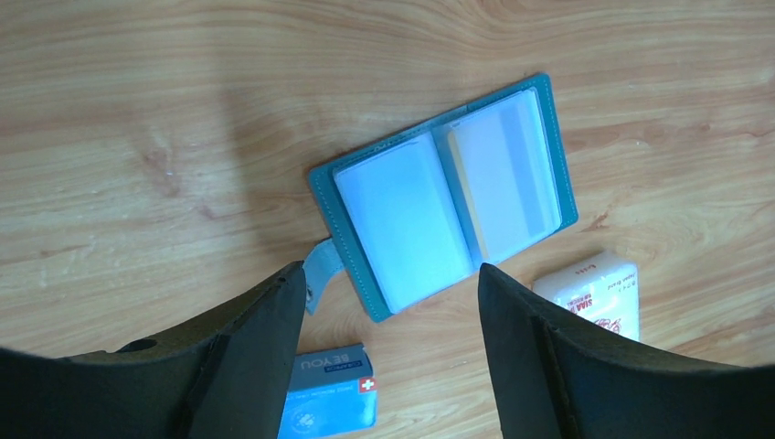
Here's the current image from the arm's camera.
The estimated length of the light blue card holder at x=445, y=197 is 6.5 inches.
The physical width of the light blue card holder at x=445, y=197 comes out to 3.9 inches.
